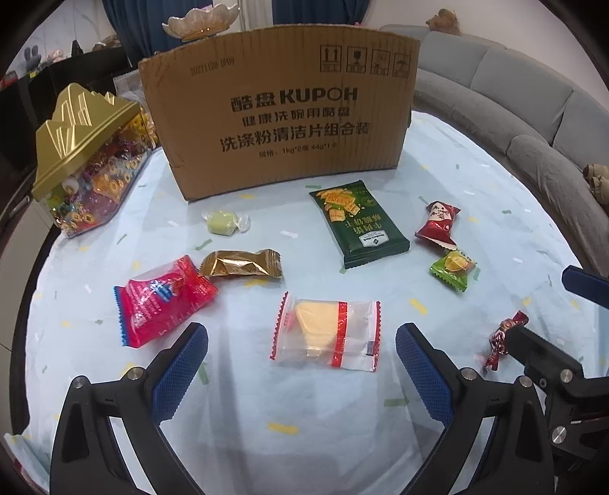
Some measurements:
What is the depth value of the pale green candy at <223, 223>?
~0.179 meters
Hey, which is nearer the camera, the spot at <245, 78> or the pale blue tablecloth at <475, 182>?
the spot at <245, 78>
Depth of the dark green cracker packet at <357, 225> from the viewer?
~0.167 meters
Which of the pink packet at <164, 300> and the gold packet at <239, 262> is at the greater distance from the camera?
the gold packet
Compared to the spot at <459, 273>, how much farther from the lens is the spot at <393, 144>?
~0.066 meters
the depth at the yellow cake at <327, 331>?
~0.124 meters
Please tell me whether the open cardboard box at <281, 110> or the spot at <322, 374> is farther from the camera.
the open cardboard box at <281, 110>
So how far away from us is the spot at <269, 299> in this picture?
~0.147 meters
